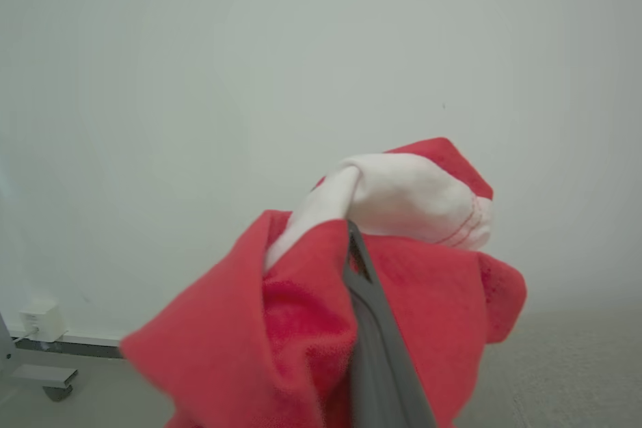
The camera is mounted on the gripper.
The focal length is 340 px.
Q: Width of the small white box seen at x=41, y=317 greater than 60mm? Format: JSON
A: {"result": true}
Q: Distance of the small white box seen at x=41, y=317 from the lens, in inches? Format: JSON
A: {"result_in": 32.7}
